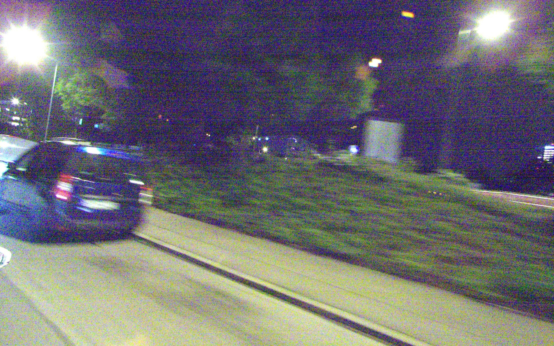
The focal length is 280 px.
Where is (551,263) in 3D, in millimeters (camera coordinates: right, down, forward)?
(5378, 1575, 5611)

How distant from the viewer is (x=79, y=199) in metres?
4.78

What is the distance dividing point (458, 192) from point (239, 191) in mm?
6841

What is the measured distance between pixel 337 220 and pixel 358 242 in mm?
1300

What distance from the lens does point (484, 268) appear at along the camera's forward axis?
5.69 m

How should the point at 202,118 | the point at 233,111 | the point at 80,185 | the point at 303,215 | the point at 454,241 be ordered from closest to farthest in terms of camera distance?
the point at 80,185
the point at 454,241
the point at 303,215
the point at 233,111
the point at 202,118

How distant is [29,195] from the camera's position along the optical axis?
17.1 feet

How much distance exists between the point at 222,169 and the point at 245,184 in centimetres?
239

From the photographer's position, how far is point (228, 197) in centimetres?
1007

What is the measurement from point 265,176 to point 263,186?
1400mm

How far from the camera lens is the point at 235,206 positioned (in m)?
9.76

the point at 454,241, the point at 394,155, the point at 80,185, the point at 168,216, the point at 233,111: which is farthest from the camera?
the point at 394,155

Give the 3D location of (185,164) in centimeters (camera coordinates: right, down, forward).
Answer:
(-436, -73, 1336)

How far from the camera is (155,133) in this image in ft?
53.8

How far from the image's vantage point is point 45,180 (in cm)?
495

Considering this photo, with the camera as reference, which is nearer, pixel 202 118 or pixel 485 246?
pixel 485 246

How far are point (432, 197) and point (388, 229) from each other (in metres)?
2.46

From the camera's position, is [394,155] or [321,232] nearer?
[321,232]

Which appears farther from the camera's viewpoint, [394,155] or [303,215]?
[394,155]

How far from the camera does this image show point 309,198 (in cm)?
925

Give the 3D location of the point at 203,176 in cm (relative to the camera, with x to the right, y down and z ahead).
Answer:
(-322, -20, 1221)

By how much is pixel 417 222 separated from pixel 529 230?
2.37m

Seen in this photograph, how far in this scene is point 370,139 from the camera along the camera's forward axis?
486 inches
